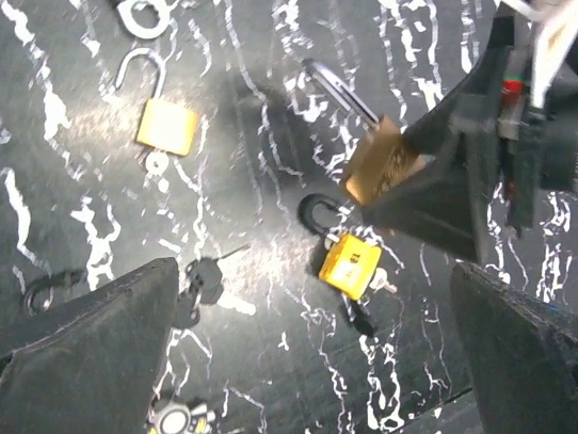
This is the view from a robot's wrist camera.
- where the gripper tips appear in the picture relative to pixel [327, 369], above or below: above
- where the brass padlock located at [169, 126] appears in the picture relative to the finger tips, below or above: above
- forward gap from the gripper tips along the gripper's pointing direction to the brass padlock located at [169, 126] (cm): 17.5
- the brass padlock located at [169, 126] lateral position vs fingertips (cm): 10.4 left
